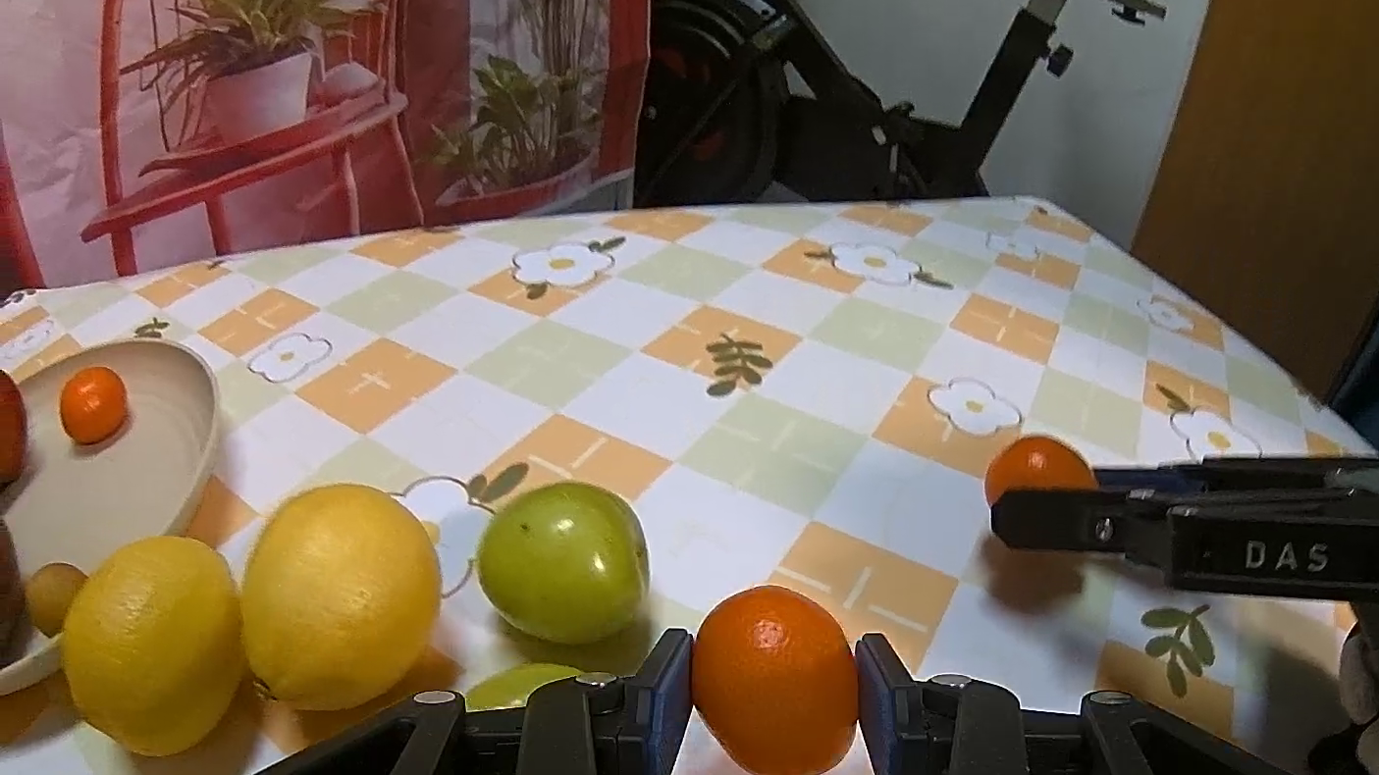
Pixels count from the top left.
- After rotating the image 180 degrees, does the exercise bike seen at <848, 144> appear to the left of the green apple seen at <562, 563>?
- Yes.
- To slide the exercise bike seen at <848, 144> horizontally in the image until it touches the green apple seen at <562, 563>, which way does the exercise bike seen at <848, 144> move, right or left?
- Left.
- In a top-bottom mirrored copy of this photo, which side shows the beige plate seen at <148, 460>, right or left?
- Left.
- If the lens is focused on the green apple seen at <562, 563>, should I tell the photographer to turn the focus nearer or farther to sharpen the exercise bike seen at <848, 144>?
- Farther.
